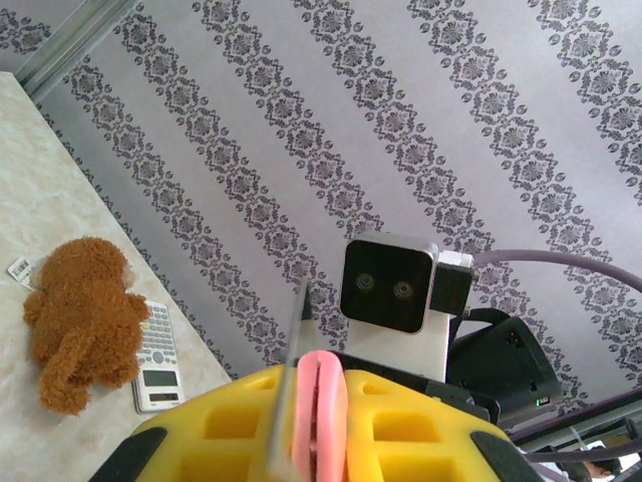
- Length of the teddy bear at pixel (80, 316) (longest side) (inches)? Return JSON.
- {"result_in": 7.1}
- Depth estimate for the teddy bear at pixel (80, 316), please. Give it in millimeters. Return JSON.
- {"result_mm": 432}
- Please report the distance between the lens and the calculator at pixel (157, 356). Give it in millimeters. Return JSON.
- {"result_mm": 575}
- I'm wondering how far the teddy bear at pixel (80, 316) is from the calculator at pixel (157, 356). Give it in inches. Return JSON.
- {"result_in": 6.6}
